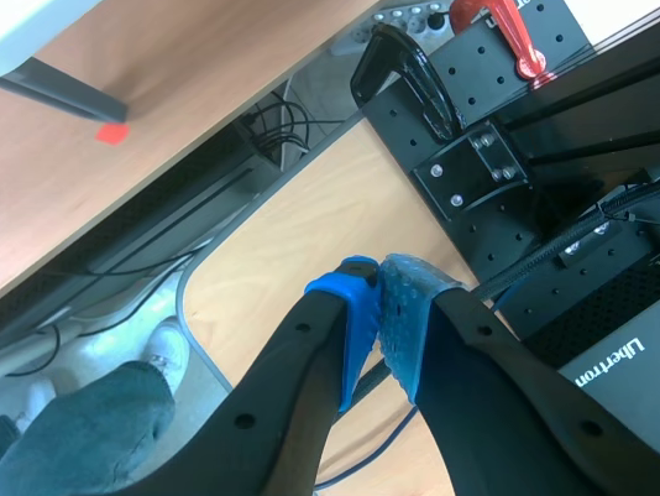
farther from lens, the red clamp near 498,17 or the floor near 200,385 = The floor
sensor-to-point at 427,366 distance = 107 mm
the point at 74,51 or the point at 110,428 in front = The point at 74,51
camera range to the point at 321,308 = 100 mm
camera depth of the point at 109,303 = 1180 mm
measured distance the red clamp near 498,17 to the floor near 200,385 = 1059 mm
